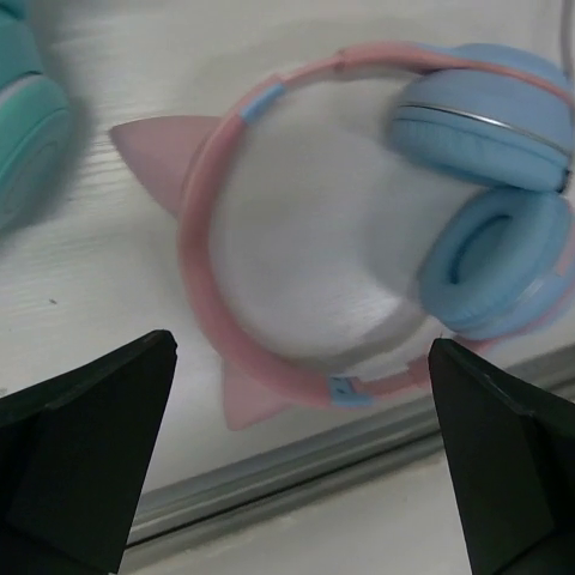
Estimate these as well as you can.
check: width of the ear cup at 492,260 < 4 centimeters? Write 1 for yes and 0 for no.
0
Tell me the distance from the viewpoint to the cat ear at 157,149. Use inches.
8.8
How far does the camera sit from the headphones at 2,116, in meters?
0.147
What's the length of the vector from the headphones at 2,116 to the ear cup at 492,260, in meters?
0.200
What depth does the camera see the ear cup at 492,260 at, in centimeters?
22.0
